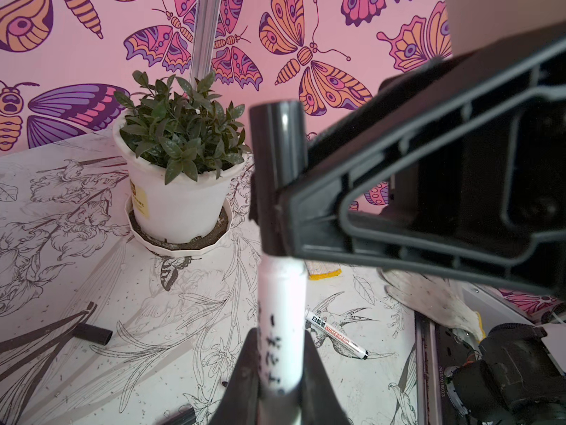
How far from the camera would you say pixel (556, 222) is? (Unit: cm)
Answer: Roughly 6.2 cm.
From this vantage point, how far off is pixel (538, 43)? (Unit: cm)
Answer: Roughly 5.4 cm.
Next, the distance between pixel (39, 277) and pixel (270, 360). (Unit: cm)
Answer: Roughly 35.2 cm.
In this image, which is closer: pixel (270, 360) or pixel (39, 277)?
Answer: Pixel (270, 360).
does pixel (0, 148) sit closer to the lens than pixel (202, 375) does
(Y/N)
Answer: N.
